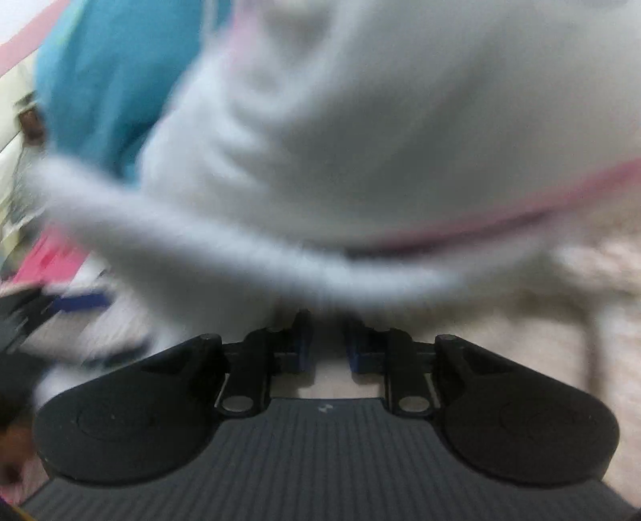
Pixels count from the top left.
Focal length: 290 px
Of the spot at (x=464, y=354) and the spot at (x=445, y=455), nearest the camera position is the spot at (x=445, y=455).
Of the two, the spot at (x=182, y=430) and the spot at (x=516, y=346), the farther is the spot at (x=516, y=346).
Between the spot at (x=338, y=474) and the spot at (x=152, y=100), the more distant from the lens is the spot at (x=152, y=100).
The camera is separated from the spot at (x=265, y=368) by 74 mm.
A straight line from the spot at (x=464, y=354) to the spot at (x=516, y=346) would be 47 mm long.
